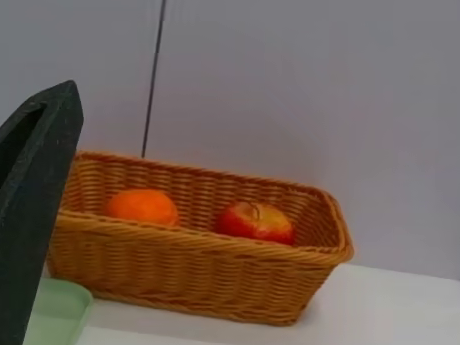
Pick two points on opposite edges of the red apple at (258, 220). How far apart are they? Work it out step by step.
Physical size ≈ 6.9 cm
Edge pixels: (220, 215), (293, 226)
Apparent size = √((293 − 220)² + (226 − 215)²) = 74 px
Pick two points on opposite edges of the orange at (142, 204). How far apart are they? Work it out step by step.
Physical size ≈ 6.1 cm
Edge pixels: (110, 200), (176, 210)
Apparent size = √((176 − 110)² + (210 − 200)²) = 67 px
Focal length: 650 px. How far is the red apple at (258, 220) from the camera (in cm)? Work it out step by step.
Depth = focal length × physical size ÷ apparent size = 650 × 6.9 ÷ 74 = 60.6 cm
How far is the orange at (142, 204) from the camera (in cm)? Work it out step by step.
Depth = focal length × physical size ÷ apparent size = 650 × 6.1 ÷ 67 = 59.2 cm
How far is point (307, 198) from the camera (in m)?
0.71
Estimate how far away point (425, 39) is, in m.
0.69
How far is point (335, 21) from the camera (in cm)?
68.3
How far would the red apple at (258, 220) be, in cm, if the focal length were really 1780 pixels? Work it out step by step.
Depth = focal length × physical size ÷ apparent size = 1780 × 6.9 ÷ 74 = 166.0 cm
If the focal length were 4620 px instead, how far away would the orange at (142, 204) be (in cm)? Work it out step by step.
Depth = focal length × physical size ÷ apparent size = 4620 × 6.1 ÷ 67 = 420.6 cm
